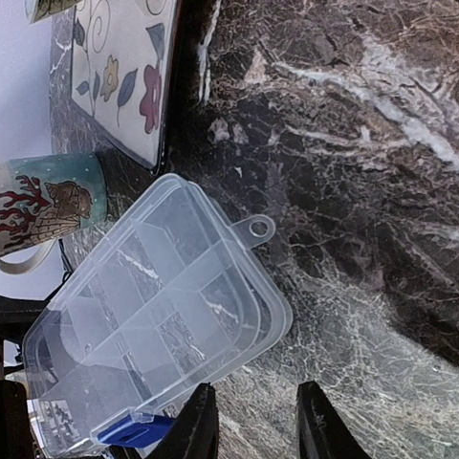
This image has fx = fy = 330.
Prompt: Which way is the flowered tray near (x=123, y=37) from the gripper, left or right?
Response: left

